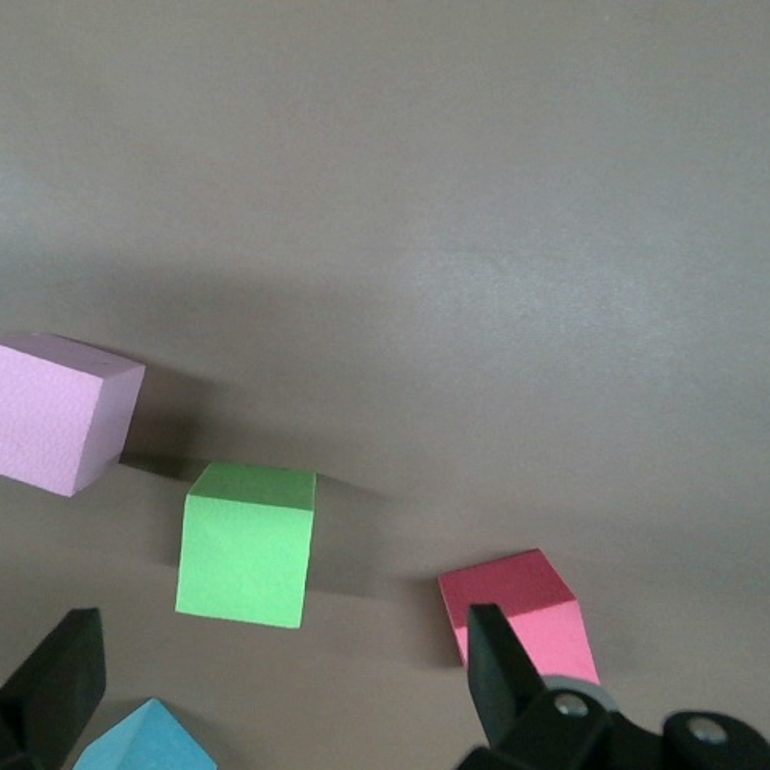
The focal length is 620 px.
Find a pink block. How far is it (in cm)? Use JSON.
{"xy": [52, 400], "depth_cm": 28.3}
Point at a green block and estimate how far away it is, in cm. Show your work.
Position in the image: (247, 528)
Edge pixels: (237, 619), (254, 466)
Apparent size = √((254 − 237)² + (619 − 466)²) = 154 px
Real size ≈ 7.8 cm
Depth = focal length × real size ÷ apparent size = 620 × 7.8 ÷ 154 = 31.4 cm
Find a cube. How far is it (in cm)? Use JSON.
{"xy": [148, 738], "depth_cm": 34.7}
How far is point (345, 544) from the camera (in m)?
0.350
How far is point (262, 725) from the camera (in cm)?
36.9
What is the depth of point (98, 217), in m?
0.332
